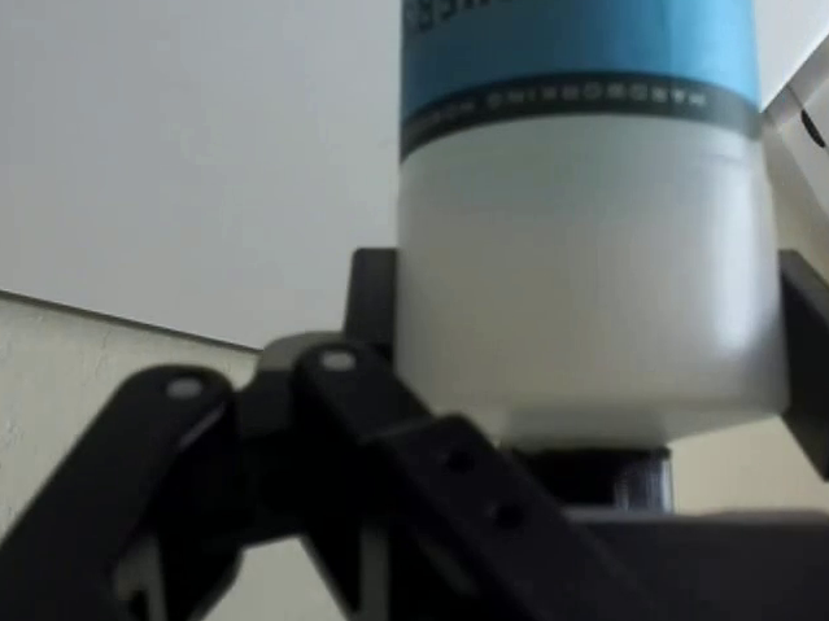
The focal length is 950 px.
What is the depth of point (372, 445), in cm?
9.8
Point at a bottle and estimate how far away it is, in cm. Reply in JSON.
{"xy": [587, 329], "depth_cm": 12.9}
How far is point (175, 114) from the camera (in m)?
0.48
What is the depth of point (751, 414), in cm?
13.2
